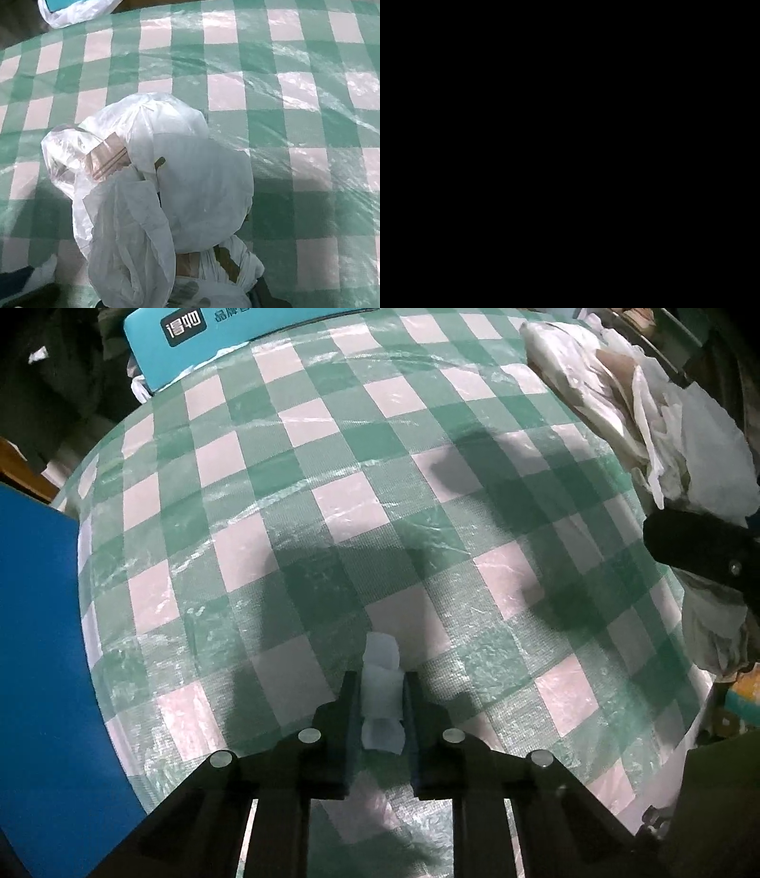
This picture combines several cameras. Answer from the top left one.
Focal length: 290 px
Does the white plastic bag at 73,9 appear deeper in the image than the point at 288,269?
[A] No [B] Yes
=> B
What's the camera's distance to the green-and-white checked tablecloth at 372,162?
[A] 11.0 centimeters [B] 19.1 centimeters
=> B
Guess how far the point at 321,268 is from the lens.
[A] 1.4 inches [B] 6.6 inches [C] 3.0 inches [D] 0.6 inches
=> B
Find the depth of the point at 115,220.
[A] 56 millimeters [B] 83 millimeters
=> B
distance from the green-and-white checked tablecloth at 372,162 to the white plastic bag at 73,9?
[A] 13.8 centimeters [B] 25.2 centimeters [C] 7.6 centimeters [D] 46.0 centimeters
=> D
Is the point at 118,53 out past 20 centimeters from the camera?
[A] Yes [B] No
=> A
